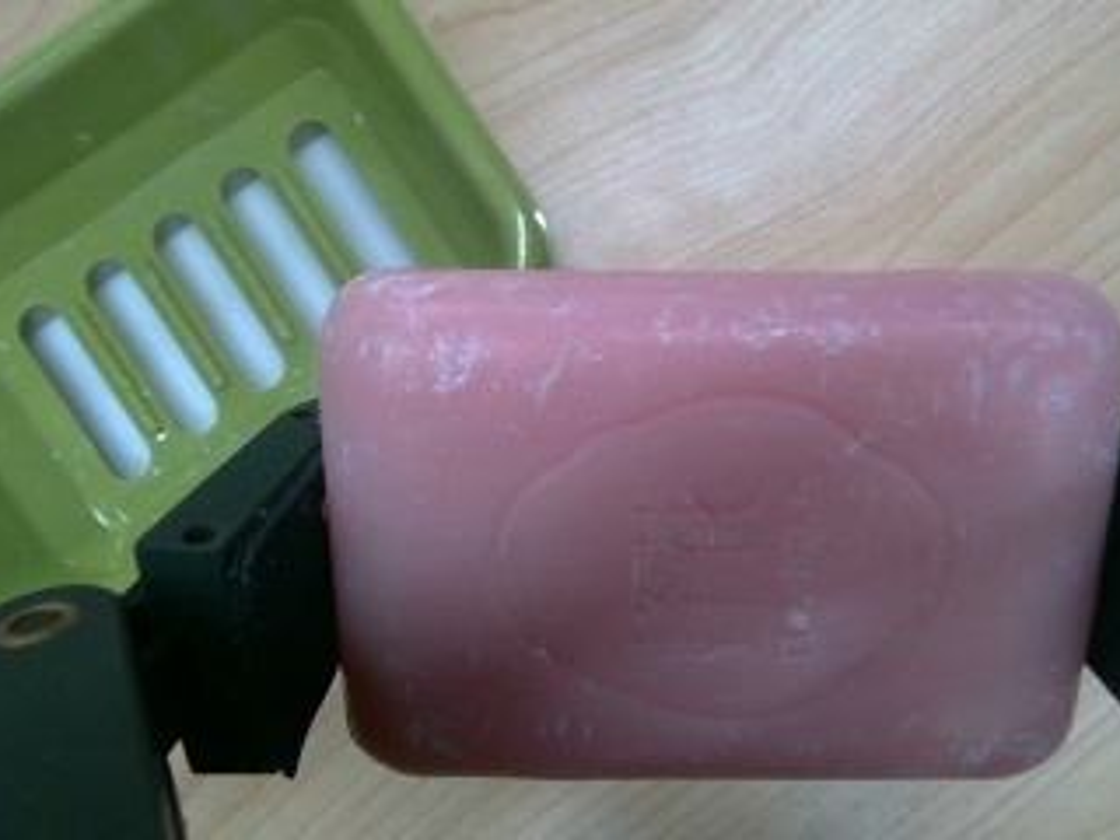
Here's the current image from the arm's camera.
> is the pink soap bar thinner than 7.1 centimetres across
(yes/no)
Yes
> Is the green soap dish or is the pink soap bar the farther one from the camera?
The green soap dish
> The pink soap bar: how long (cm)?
Approximately 7.4 centimetres
